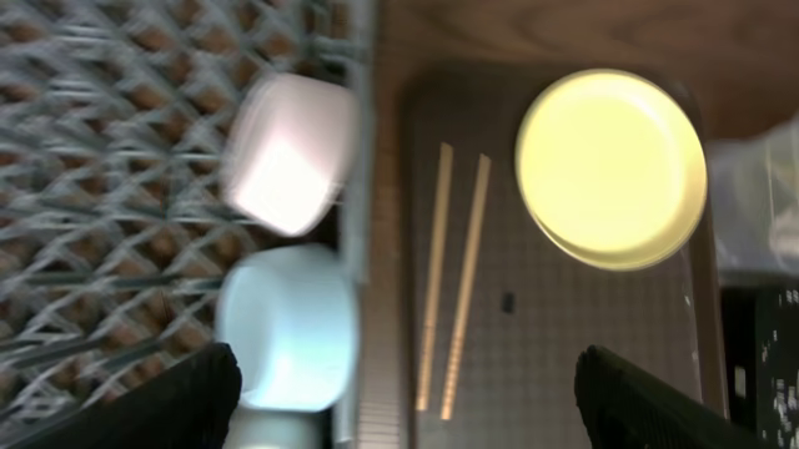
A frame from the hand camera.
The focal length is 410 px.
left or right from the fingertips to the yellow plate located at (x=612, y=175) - Right.
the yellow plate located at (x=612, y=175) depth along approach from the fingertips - 29.8 centimetres.
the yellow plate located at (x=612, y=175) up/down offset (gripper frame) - Down by 5.5 centimetres.
